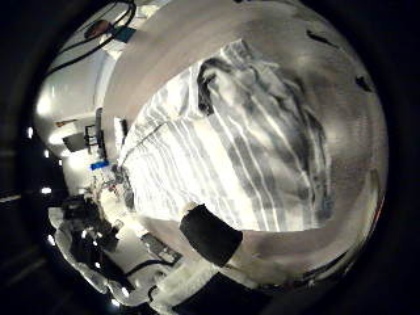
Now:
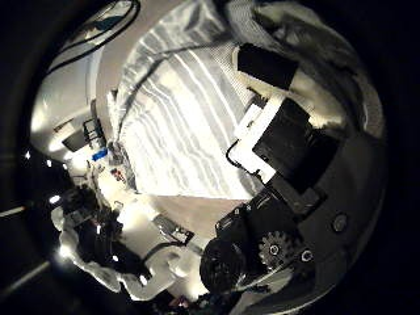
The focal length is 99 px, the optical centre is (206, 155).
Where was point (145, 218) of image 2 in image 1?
[133, 234]
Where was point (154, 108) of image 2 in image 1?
[156, 153]
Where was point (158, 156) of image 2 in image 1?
[157, 189]
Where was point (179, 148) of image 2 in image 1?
[172, 187]
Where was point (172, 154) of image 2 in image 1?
[167, 189]
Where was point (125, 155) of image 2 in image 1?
[126, 178]
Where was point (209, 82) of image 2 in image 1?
[194, 148]
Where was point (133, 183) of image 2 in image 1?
[131, 203]
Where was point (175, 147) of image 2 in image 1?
[169, 185]
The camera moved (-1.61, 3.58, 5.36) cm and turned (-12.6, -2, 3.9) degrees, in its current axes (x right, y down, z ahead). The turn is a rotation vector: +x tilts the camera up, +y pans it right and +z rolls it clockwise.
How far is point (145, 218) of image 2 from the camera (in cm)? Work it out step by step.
Same point in image 1: (133, 234)
Lens distortion: too large to triangulate
Estimated depth ≈ 363.8 cm
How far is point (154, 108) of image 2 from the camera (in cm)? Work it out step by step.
Same point in image 1: (156, 153)
Lens distortion: too large to triangulate
Estimated depth ≈ 13.6 cm
